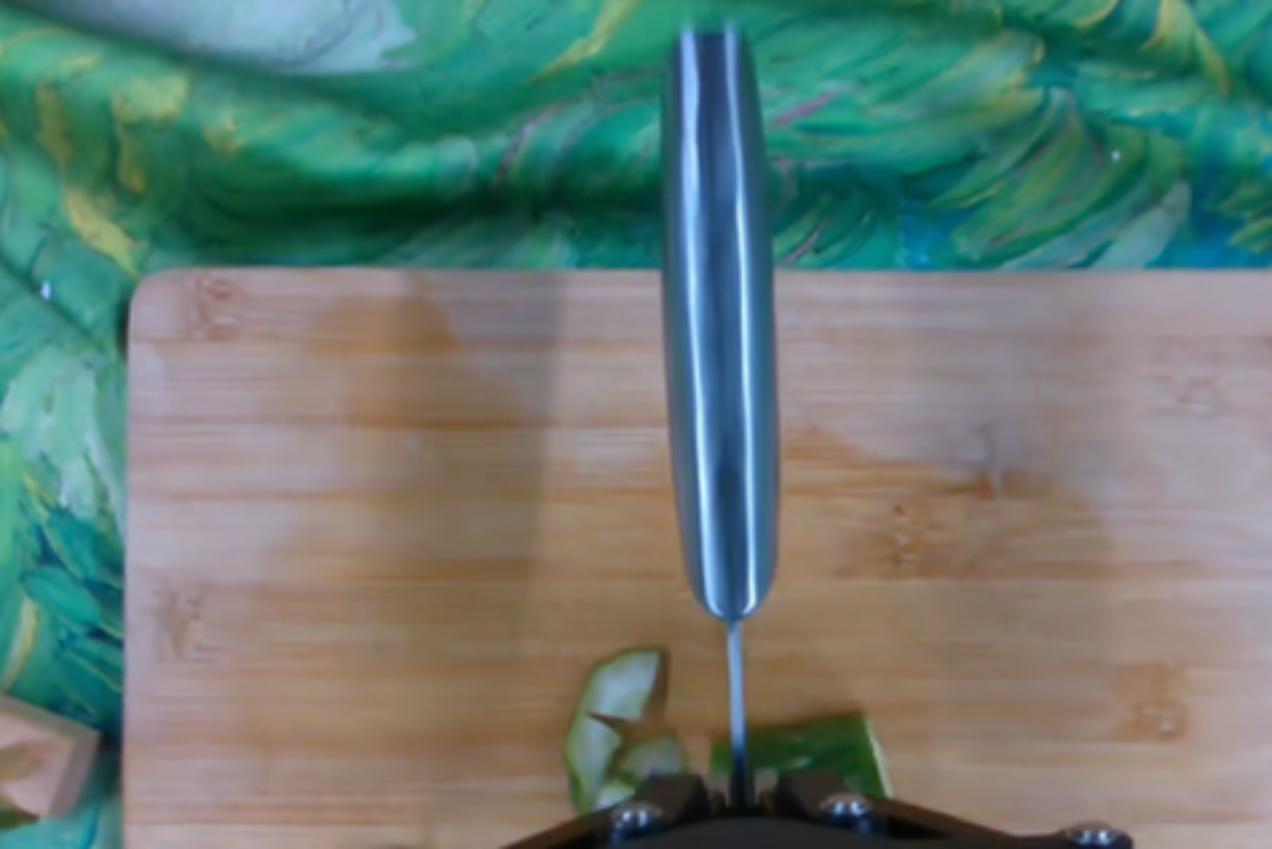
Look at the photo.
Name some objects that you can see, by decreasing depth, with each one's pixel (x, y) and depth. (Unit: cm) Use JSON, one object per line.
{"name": "green cucumber piece", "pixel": [847, 745], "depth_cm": 30.3}
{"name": "green cucumber piece", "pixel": [665, 753], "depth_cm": 30.3}
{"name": "green cucumber piece", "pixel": [619, 692], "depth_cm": 30.3}

